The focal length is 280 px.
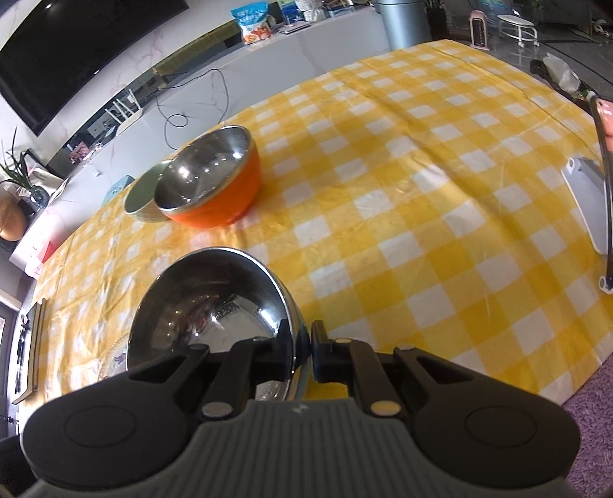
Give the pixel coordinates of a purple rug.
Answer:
(590, 421)

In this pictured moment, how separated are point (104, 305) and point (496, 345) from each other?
46.1cm

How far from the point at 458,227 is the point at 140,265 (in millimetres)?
383

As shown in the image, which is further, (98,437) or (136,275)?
(136,275)

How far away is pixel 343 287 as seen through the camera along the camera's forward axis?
0.767 feet

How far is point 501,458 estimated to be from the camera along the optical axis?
3.4cm

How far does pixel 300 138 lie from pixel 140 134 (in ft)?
4.541

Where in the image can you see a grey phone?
[608, 134]

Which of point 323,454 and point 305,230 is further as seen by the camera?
point 305,230

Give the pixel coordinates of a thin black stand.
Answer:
(607, 184)

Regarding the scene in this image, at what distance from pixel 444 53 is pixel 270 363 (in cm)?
59.6

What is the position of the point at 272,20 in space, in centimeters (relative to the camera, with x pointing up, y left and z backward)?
(136.9, 17.0, -122.4)

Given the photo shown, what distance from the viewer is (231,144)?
312 millimetres

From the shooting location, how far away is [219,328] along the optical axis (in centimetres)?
18.1

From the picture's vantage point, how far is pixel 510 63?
98.7cm

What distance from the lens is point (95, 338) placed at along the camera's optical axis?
31.5cm

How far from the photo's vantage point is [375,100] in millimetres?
361

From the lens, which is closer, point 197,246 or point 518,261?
point 518,261

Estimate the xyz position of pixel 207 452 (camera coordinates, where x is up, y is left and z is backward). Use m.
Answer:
(-0.035, 0.017, -0.041)

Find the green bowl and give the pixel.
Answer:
(140, 199)

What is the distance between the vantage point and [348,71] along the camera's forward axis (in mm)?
443

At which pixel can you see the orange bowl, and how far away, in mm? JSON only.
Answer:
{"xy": [215, 192], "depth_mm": 252}
